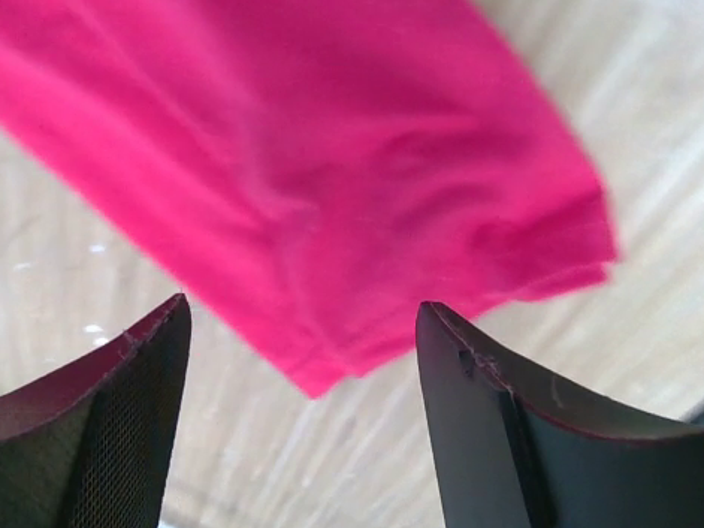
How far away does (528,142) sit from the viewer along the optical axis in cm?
19.0

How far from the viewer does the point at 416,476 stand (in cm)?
32.6

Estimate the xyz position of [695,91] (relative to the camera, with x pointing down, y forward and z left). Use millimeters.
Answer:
(-49, 168, -97)

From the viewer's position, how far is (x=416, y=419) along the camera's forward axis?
295 mm

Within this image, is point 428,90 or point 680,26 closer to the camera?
point 680,26

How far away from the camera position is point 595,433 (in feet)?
0.221

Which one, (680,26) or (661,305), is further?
(661,305)

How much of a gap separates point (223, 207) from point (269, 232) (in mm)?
22

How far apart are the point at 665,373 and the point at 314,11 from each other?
188mm

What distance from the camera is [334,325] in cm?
26.7

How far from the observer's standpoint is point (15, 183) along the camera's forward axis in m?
0.270

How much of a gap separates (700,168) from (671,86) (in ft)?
0.095

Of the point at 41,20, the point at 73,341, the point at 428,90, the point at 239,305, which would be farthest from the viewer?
the point at 73,341

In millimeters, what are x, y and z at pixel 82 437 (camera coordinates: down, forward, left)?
(23, 77, 36)

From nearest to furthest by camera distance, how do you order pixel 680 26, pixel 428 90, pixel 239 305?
pixel 680 26, pixel 428 90, pixel 239 305

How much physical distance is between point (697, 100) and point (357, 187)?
0.361ft

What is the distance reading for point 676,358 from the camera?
228mm

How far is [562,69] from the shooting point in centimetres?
17.3

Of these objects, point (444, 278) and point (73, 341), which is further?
point (73, 341)

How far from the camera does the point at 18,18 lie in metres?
0.212

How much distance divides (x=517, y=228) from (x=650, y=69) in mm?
66

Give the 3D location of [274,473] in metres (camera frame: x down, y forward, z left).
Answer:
(0.130, 0.369, 0.049)

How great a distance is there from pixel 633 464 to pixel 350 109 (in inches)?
6.45
